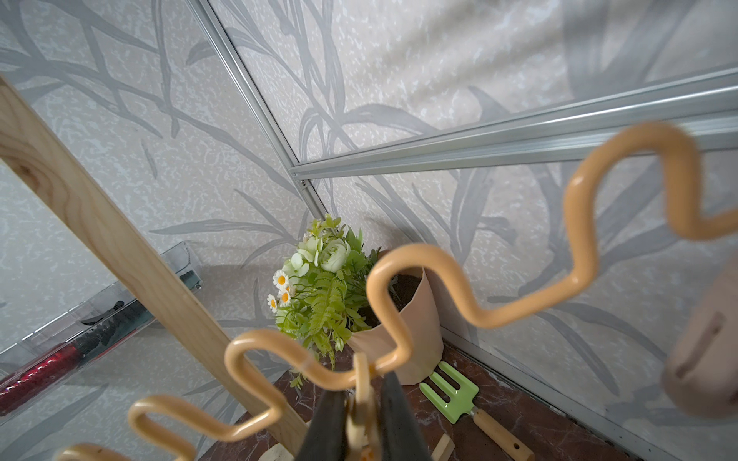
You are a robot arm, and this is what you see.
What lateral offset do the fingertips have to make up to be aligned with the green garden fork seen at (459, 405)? Right: 16.1 centimeters.
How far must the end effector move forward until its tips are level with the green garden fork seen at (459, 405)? 20.1 centimeters.
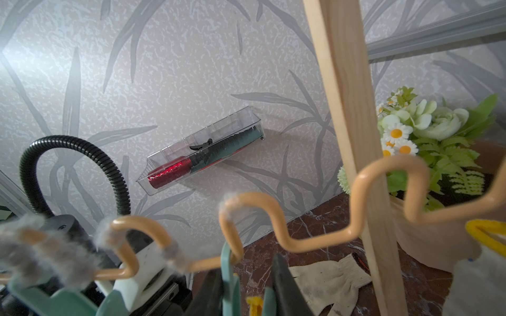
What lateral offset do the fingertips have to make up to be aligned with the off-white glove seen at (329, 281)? Right: 19.1 centimeters.
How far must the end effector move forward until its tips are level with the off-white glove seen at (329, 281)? 19.2 centimeters.
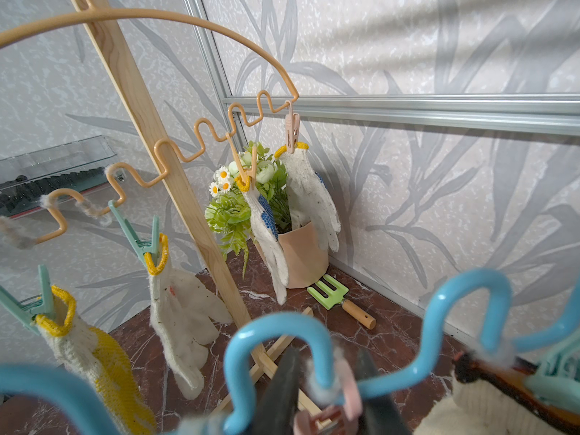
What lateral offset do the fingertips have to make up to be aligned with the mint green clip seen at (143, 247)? Left: 19.4 centimeters.
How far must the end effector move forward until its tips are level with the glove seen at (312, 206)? 36.5 centimeters.
